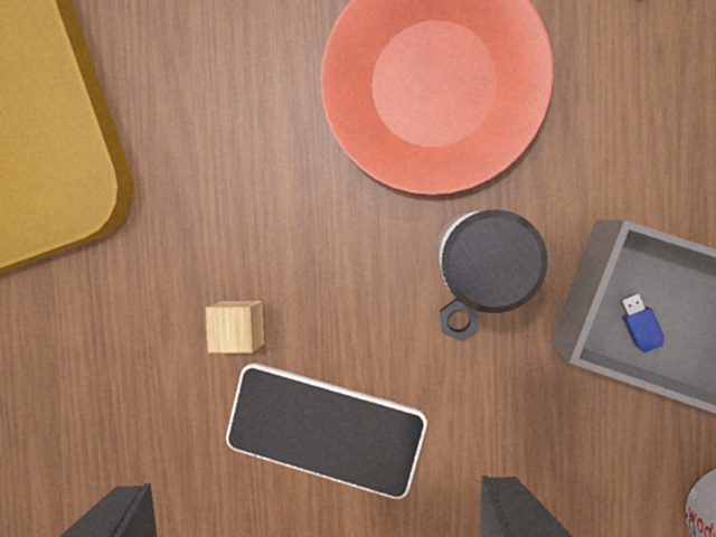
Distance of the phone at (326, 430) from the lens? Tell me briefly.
The phone at (326, 430) sits about 17.1in away.
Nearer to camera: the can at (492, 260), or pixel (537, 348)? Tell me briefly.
Closer: the can at (492, 260)
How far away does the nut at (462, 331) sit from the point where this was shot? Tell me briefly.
Roughly 16.2in.
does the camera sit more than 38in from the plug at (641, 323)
No
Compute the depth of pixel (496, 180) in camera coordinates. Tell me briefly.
Looks like 16.2in.
